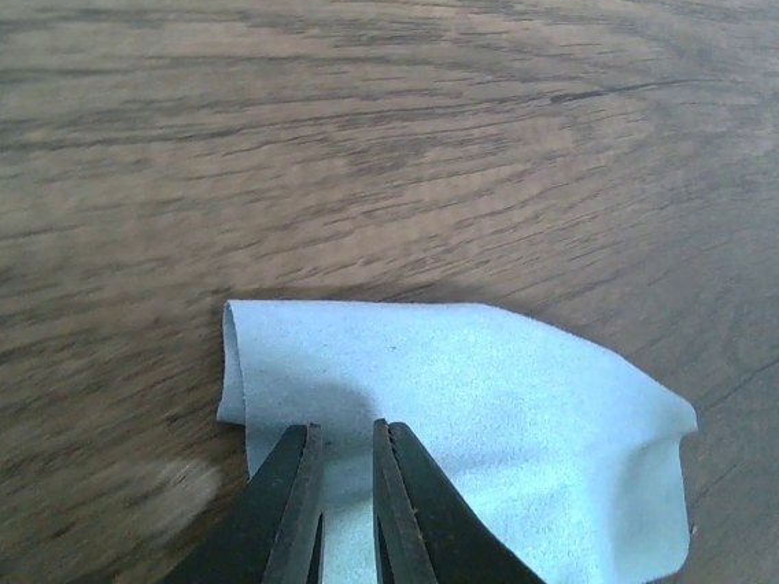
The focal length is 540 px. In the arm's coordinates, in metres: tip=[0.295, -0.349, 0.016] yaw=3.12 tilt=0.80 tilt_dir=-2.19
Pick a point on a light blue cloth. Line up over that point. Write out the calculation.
Light blue cloth: at (554, 436)
Spot straight below the gripper: (339, 452)
Offset right in the picture ≈ 0.052 m
Offset up in the picture ≈ 0.000 m
Picture right, in the arm's axes = (cos(yaw), sin(yaw)) = (cos(3.12), sin(3.12)) = (-1.000, 0.022)
Picture up, in the arm's axes = (-sin(yaw), cos(yaw)) = (-0.022, -1.000)
Move = offset right × picture right + offset up × picture up = 0.052 × (-1.000, 0.022) + 0.000 × (-0.022, -1.000) = (-0.052, 0.001) m
New position = tip + move = (0.295, -0.349) + (-0.052, 0.001) = (0.243, -0.348) m
Distance to move = √((-0.052)² + 0.001²) = 0.052 m
Lined up already (within 0.02 m)? 0.052 ≥ 0.02, so no
